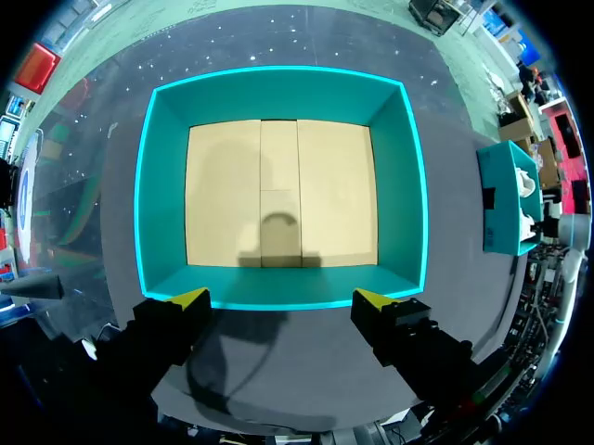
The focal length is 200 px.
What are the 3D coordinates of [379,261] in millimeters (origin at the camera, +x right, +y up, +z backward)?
(167, -75, -336)

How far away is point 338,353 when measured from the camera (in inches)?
13.64

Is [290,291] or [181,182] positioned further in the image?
[181,182]

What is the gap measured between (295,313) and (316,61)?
0.537 m

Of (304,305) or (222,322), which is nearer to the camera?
(304,305)

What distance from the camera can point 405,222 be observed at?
251 millimetres

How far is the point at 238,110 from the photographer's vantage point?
29.2cm

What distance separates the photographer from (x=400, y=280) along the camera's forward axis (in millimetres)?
242

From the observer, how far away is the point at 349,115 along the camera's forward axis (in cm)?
30.6

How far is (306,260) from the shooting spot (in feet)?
1.100

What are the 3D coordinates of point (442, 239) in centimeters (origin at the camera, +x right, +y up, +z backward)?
(35.0, -4.2, -35.0)

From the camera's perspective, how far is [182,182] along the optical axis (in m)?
0.319

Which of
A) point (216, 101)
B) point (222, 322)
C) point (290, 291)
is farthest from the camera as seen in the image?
point (222, 322)

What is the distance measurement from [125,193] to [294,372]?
1.810 ft

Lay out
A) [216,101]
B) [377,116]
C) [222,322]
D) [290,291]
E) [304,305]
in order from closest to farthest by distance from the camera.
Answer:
[304,305] < [290,291] < [216,101] < [377,116] < [222,322]

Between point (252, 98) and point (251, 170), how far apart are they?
0.125m

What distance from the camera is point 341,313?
34.4 cm

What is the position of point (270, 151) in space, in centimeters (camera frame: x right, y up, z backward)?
(-3.4, 12.4, -33.2)

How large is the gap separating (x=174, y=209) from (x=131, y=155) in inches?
8.50

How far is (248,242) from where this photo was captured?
33.4cm

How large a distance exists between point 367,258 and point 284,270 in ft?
0.503

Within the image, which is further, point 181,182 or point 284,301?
point 181,182

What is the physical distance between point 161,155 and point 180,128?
0.084m
